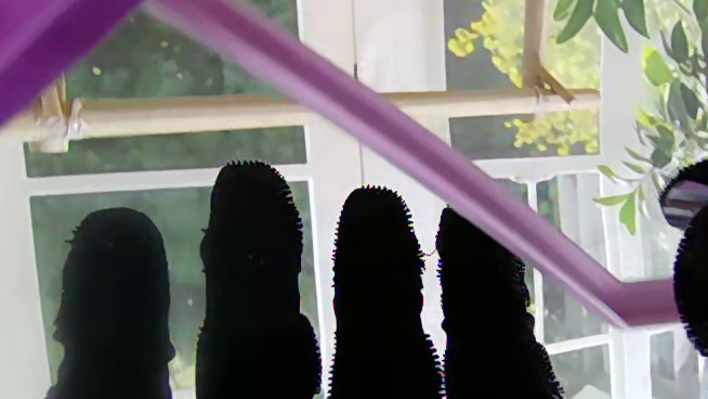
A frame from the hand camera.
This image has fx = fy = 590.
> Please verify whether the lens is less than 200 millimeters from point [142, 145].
no
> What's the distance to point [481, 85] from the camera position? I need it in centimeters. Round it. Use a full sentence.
The camera is separated from point [481, 85] by 55 centimeters.
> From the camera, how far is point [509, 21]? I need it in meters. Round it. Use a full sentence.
The depth of point [509, 21] is 0.54 meters.
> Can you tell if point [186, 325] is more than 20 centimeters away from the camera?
yes
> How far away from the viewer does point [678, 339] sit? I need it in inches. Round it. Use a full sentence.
The distance between the lens and point [678, 339] is 25 inches.
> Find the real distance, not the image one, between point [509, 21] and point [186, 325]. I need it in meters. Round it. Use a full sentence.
In the real scene, point [509, 21] and point [186, 325] are separated by 0.40 meters, point to point.
